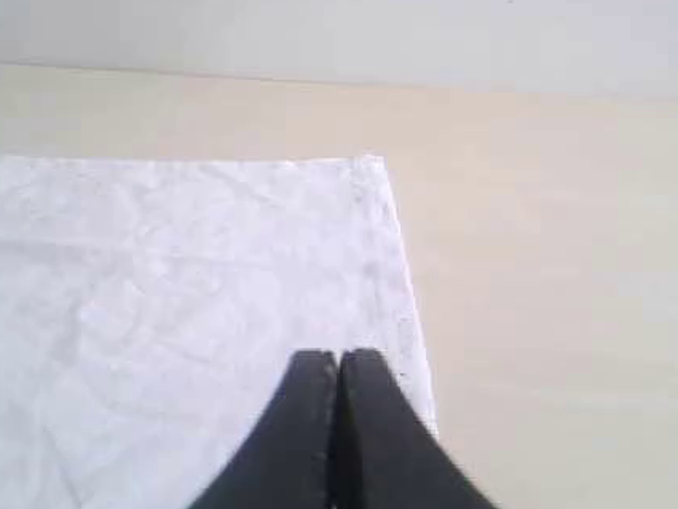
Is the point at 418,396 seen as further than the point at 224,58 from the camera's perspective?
No

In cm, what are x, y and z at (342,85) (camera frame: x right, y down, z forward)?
(0.3, -14.0, 64.3)

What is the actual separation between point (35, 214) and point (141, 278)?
0.299 feet

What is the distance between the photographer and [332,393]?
10.1cm

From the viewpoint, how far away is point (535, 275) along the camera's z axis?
45.0 centimetres

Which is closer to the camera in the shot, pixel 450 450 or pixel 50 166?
pixel 450 450

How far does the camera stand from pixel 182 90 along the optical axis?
2.033 ft

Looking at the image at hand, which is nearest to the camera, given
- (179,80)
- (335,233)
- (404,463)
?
(404,463)

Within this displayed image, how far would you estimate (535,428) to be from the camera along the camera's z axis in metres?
0.36

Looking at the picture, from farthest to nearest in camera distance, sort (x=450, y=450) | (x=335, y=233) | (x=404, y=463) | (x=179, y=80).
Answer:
(x=179, y=80) → (x=335, y=233) → (x=450, y=450) → (x=404, y=463)

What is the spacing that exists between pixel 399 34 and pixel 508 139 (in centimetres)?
13.6

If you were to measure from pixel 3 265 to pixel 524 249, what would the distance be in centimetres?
29.4

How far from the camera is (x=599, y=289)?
442 millimetres

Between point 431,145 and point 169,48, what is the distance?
0.25m

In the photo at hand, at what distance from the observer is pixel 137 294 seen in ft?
1.37

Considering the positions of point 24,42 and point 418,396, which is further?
point 24,42

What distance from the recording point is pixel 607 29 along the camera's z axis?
624 mm

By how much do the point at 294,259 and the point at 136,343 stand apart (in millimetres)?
103

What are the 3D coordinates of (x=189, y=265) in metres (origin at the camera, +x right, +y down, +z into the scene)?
(-0.084, 0.006, 0.440)

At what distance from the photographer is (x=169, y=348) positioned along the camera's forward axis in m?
0.39

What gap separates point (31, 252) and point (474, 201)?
0.27m

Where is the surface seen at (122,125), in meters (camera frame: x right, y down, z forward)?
(-0.158, -0.094, 0.566)

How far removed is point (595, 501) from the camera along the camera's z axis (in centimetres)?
33.2
